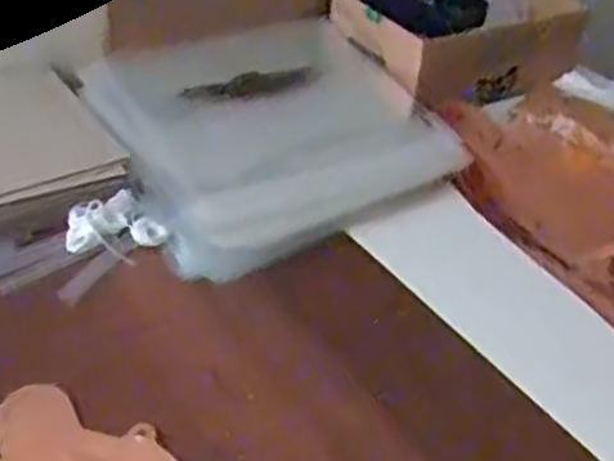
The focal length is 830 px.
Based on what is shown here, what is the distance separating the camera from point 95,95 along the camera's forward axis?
59.8 centimetres

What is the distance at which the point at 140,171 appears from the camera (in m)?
0.547

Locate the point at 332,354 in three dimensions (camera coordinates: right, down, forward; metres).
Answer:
(0.014, 0.070, 0.471)

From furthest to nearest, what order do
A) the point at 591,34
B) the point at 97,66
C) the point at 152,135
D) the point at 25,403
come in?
the point at 591,34
the point at 97,66
the point at 152,135
the point at 25,403

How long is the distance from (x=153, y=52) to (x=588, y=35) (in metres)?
0.462

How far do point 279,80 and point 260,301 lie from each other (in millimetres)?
194

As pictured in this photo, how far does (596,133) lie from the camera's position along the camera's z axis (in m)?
0.626

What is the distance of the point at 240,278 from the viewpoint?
51.0cm

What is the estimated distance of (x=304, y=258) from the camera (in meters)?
0.532

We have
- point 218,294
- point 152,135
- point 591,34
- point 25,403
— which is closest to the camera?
point 25,403

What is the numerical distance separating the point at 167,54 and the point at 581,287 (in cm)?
35.0

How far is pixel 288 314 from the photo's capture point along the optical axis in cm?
49.3

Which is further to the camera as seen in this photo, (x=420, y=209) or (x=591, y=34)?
(x=591, y=34)

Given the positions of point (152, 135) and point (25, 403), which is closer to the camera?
point (25, 403)

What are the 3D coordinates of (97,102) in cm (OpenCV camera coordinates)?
(-15.1, -9.2, 59.2)

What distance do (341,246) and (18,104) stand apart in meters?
0.256

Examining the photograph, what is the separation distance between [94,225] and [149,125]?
89mm

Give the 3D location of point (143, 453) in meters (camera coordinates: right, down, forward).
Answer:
(-0.079, 0.107, 0.396)

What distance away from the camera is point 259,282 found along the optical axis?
0.512m

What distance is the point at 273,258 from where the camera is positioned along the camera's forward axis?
525mm

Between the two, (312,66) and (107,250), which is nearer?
(107,250)

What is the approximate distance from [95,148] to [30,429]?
21.7 centimetres

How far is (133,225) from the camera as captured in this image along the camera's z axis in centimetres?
52.6
